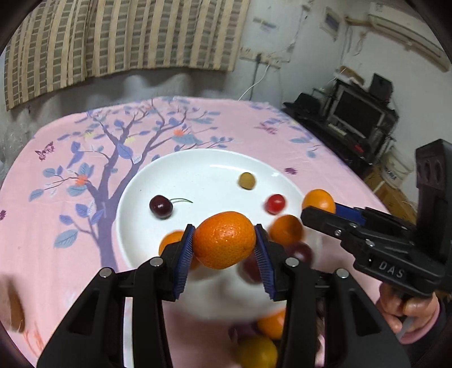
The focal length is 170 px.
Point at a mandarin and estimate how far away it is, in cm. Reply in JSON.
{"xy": [225, 238], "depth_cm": 10.2}
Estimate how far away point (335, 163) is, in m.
0.395
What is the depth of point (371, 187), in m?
0.892
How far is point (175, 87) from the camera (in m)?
0.861
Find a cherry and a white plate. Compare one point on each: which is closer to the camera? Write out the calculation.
Cherry: at (275, 203), depth ≈ 23.6 cm
White plate: at (204, 177), depth ≈ 27.3 cm
Comparison: 23.6 < 27.3
Closer: cherry
